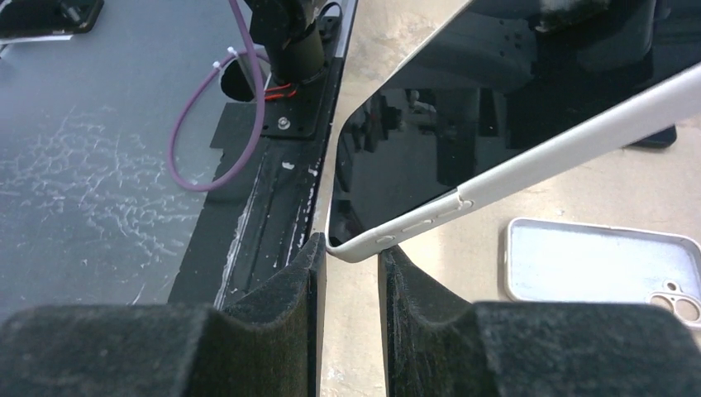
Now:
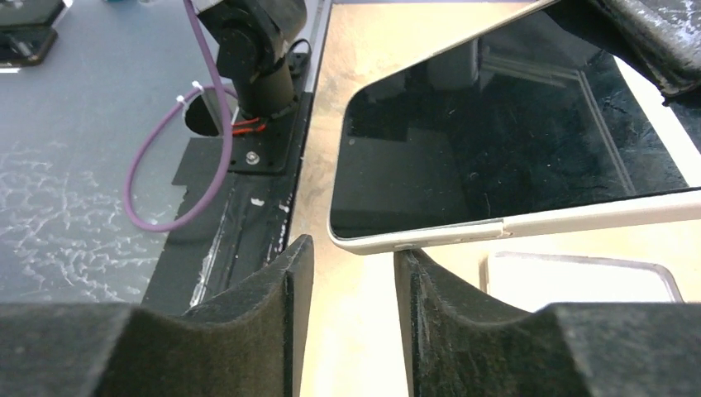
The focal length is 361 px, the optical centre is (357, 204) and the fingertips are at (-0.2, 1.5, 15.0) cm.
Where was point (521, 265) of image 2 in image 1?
[540, 234]
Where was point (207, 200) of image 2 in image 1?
[242, 163]
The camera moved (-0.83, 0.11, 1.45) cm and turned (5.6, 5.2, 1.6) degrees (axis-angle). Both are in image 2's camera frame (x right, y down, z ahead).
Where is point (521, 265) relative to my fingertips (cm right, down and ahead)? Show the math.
Same point in image 1: (540, 234)
Lens distortion: small
Without the rotation = (540, 234) rotated by (-5.6, -5.2, -1.6) degrees = (504, 263)
Disparity in x = 504 - 521 = -17 px
Pixels from centre = 504 - 357 = 147 px
Depth = (focal length * move right - pixels from centre * move ahead) / disparity = (361 * (-0.83) - 147 * 1.45) / (-17) = (-299.63 - 213.15) / (-17) = -512.78 / (-17) = 30.2 cm
Right of the camera = (x - centre x) * depth / focal length = (521 - 357) * 30.2 / 361 = 13.7 cm
Down from the camera = (y - centre y) * depth / focal length = (265 - 204) * 30.2 / 361 = 5.1 cm
Offset = (right, down, depth) - fingertips = (13.7, 5.1, 30.2) - (-0.2, 1.5, 15.0) = (13.9, 3.6, 15.2) cm
Would closing now pinch that exact spot? no
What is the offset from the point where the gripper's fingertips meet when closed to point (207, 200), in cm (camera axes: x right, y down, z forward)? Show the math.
Same point in image 1: (242, 163)
Lens distortion: small
Without the rotation = (242, 163) rotated by (-5.6, -5.2, -1.6) degrees = (205, 201)
Disparity in x = 205 - 207 = -2 px, too small to triangulate
Depth by eye: about 31.6 cm
Right of the camera = (x - centre x) * depth / focal length = (207 - 357) * 31.6 / 361 = -13.1 cm
Down from the camera = (y - centre y) * depth / focal length = (200 - 204) * 31.6 / 361 = -0.4 cm
Offset = (right, down, depth) - fingertips = (-13.1, -0.4, 31.6) - (-0.2, 1.5, 15.0) = (-12.9, -1.9, 16.6) cm
Would closing now pinch that exact spot? no
